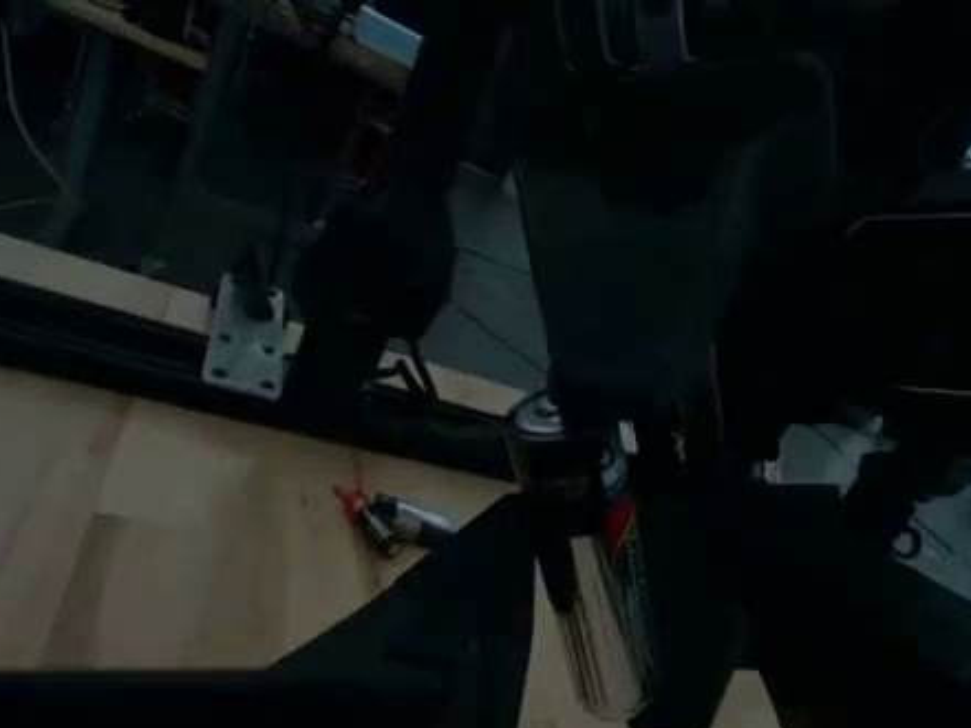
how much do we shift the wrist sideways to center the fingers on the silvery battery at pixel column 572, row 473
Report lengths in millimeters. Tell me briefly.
Roughly 10 mm to the left.
